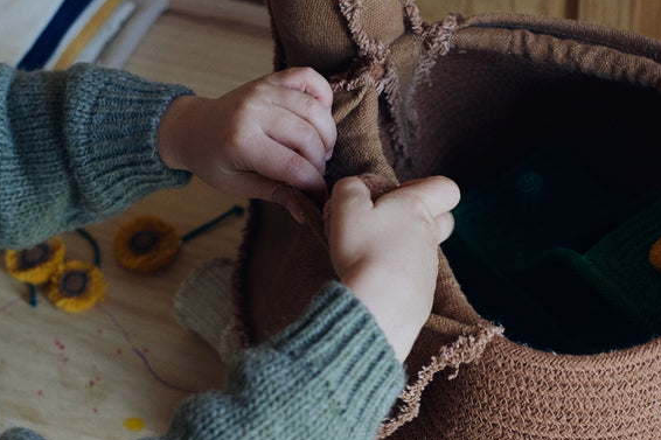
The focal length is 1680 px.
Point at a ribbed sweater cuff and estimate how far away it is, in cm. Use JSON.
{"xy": [346, 355], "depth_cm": 95.7}
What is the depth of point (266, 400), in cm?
95.3
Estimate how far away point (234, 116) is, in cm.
108.7
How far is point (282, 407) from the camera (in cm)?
95.3
